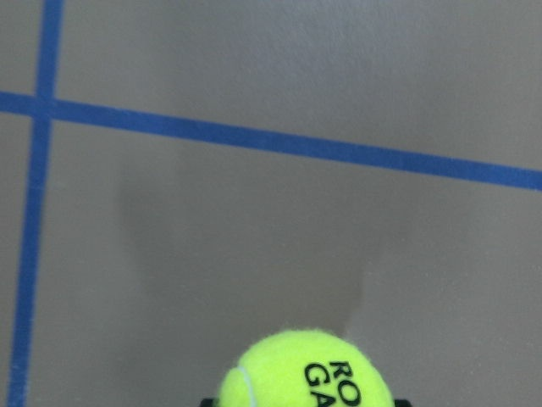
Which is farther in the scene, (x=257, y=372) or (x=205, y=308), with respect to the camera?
(x=205, y=308)

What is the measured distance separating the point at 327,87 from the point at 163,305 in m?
0.139

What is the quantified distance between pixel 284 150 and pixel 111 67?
95 mm

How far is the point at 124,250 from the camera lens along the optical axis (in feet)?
0.657

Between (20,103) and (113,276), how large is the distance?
0.098 metres

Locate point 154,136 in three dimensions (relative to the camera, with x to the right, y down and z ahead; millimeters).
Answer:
(-59, -33, 197)

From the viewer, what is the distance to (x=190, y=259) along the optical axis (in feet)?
0.660

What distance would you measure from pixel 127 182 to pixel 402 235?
14.3cm

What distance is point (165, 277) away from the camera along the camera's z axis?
0.201m

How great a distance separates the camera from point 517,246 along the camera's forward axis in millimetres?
204

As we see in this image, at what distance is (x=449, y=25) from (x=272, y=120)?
101 mm

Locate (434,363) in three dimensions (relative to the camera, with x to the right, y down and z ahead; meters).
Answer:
(0.087, 0.086, 0.207)

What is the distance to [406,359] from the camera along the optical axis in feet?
0.679

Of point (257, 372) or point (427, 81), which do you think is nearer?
point (257, 372)

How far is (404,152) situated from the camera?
0.199 m

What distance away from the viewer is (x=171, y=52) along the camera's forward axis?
0.635ft

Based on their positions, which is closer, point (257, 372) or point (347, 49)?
point (257, 372)

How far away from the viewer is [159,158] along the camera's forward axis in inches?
7.77

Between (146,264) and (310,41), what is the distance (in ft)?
0.460

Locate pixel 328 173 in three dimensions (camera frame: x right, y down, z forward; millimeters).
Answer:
(29, -15, 199)

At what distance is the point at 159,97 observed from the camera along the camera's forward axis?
0.195 metres
